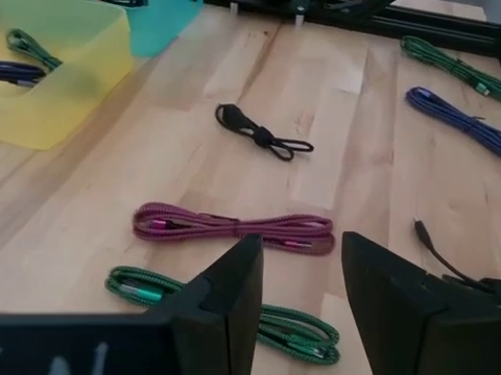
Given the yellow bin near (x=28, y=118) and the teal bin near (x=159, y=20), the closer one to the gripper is the yellow bin.
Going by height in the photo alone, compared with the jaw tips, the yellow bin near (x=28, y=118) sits higher.
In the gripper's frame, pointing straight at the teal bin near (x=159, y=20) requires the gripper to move up.
